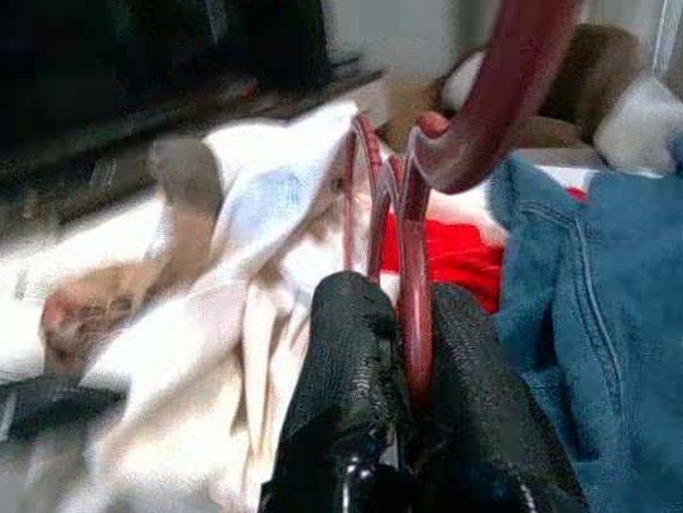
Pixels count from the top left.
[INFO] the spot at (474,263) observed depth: 35 centimetres.
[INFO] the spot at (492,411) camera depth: 6 centimetres.
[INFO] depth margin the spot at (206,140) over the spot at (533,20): 23 centimetres.
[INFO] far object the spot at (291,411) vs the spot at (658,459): The spot at (658,459).
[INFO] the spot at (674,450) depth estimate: 23 centimetres.
